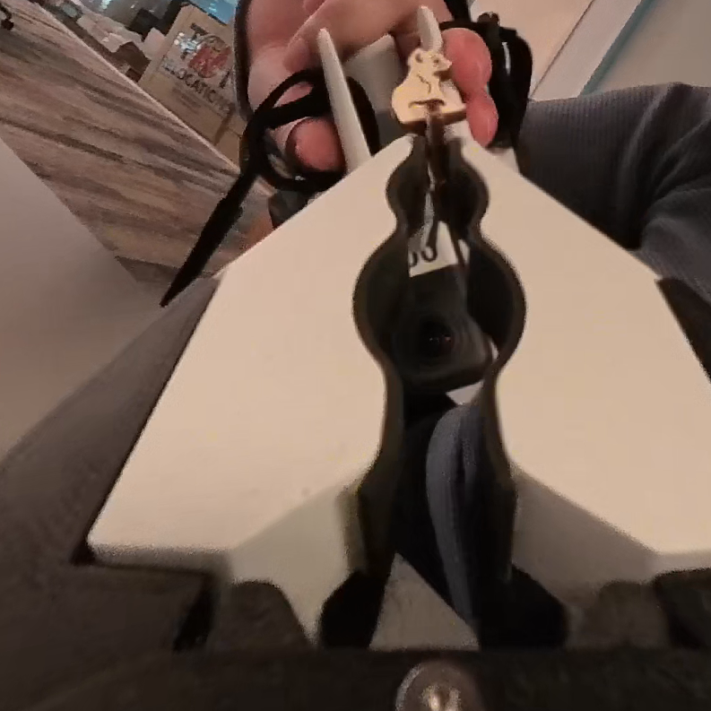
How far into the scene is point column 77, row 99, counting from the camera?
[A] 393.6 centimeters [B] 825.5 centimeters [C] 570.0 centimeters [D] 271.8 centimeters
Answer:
[A]
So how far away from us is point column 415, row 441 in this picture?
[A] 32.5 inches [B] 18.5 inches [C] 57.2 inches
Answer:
[B]
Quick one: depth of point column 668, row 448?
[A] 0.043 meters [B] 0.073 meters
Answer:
[B]
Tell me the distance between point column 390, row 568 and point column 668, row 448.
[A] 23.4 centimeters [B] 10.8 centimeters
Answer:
[A]
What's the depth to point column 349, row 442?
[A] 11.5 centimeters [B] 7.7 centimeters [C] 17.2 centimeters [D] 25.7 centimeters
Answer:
[B]
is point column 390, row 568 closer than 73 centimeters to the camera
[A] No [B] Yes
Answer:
[B]
